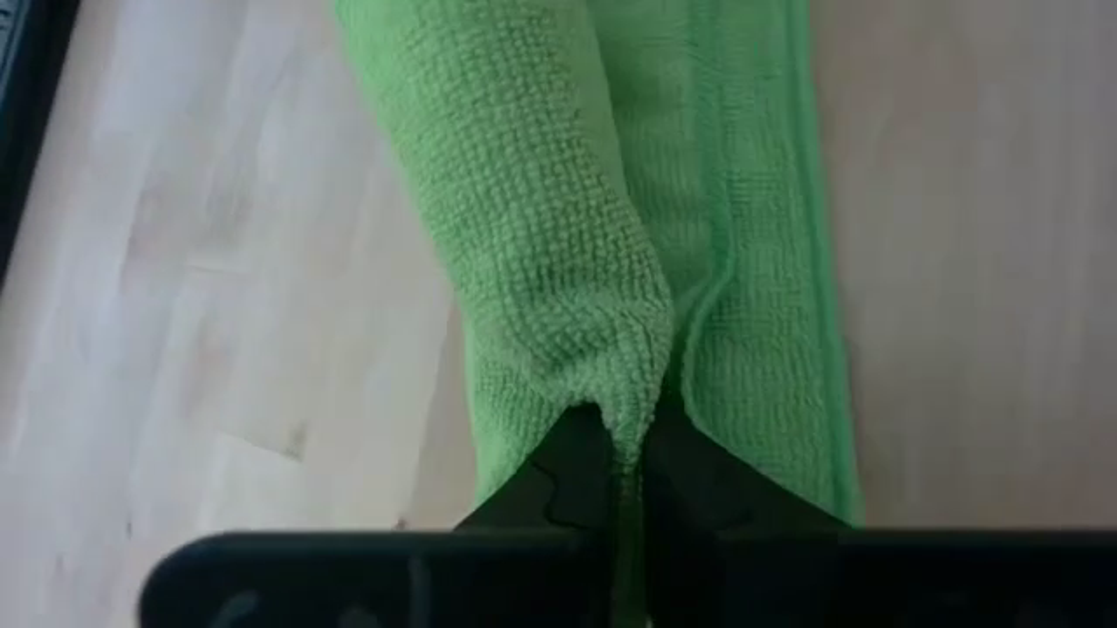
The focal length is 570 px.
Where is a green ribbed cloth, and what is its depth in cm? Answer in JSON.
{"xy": [599, 121], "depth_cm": 11.3}
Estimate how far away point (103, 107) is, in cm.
28.7
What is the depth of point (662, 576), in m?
0.077
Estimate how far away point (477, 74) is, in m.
0.104
